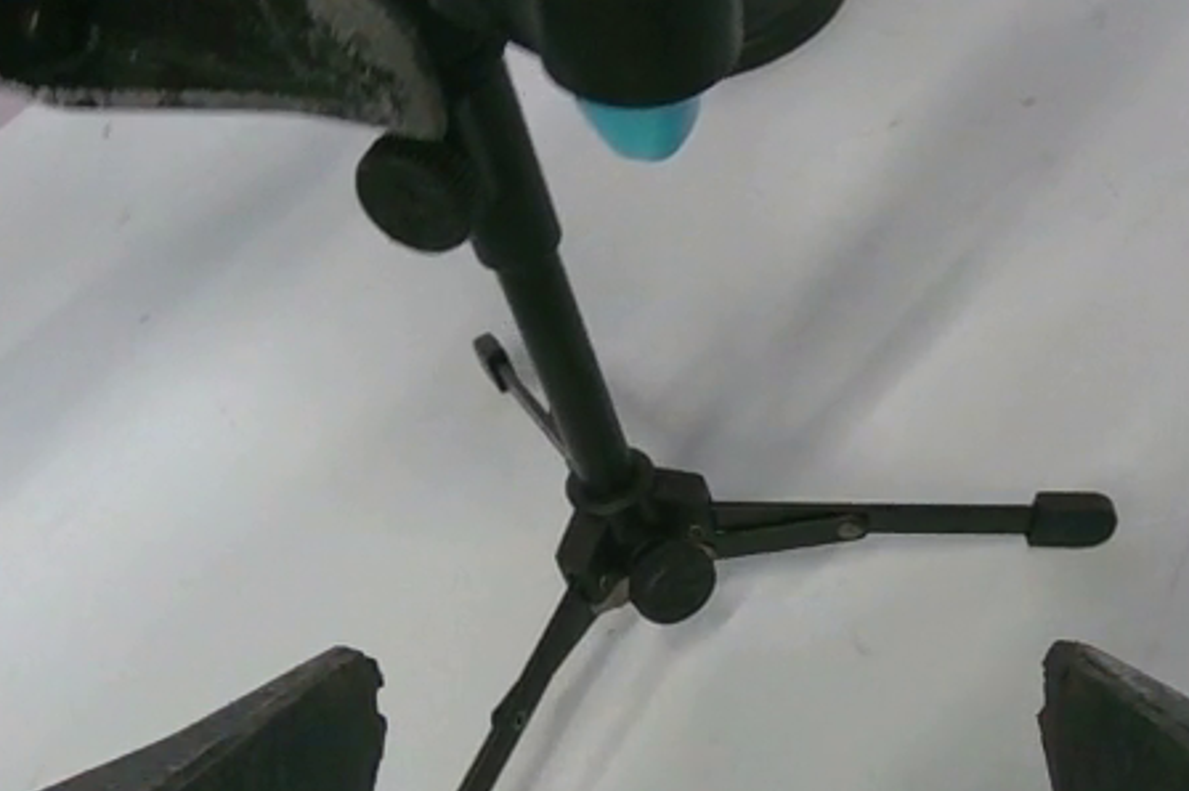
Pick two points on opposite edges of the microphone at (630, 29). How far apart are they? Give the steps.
Physical size: about 2.7 cm
Edges: (540, 29), (739, 29)
Apparent size = 739 - 540 = 199 px
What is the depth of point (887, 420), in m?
0.341
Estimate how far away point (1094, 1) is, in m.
0.430
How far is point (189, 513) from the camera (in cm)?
40.3
